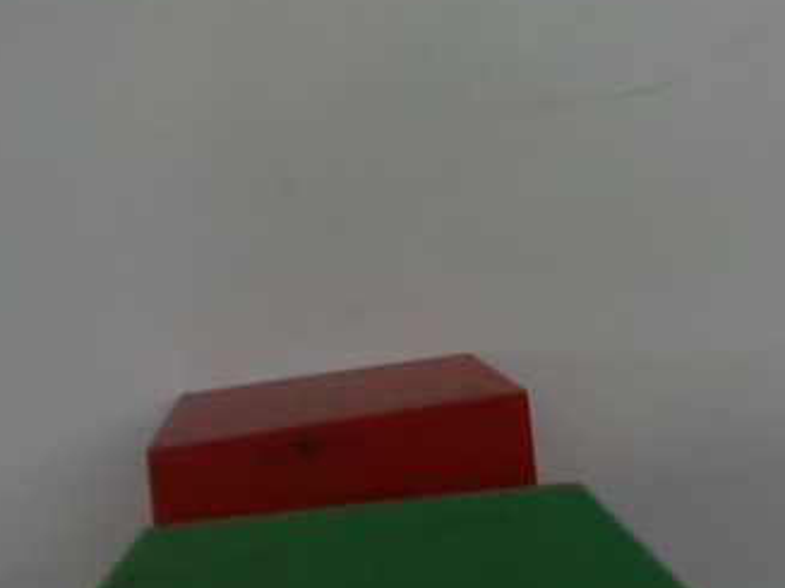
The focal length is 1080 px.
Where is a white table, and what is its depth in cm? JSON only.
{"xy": [711, 135], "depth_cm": 19.4}
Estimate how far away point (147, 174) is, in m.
0.19
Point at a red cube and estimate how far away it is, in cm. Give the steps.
Location: (339, 440)
Edge pixels: (150, 457), (530, 416)
Span in the image = sqrt((530 - 150)^2 + (457 - 416)^2) = 382 px
Real span ≈ 5.8 cm
Depth = focal length * real span / span in the image = 1080 * 5.8 / 382 = 16.4 cm
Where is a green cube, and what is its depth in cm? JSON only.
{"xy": [394, 567], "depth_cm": 13.7}
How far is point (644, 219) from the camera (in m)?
0.19
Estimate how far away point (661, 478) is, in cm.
20.0
